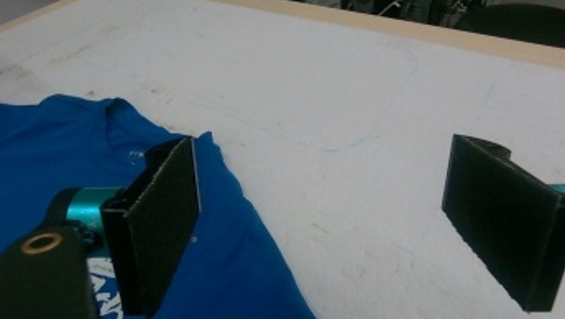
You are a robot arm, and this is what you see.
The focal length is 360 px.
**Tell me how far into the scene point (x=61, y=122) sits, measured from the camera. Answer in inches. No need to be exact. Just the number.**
14

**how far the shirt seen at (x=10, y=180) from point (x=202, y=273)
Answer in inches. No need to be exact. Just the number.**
8

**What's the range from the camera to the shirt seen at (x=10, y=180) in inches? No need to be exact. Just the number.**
12

